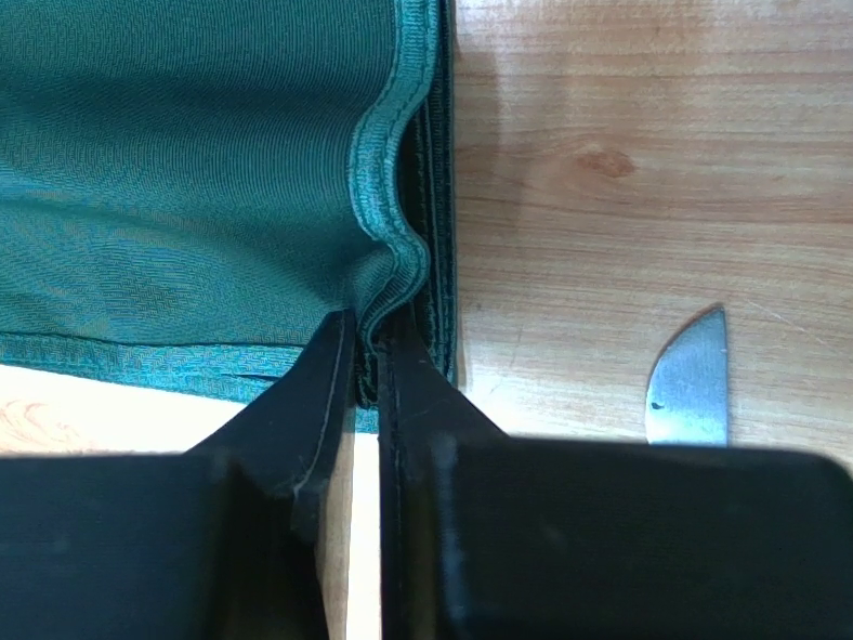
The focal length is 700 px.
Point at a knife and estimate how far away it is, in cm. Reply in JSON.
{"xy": [687, 387], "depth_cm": 13.6}
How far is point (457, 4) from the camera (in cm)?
11.6
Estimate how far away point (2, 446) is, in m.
0.234
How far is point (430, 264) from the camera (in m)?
0.138
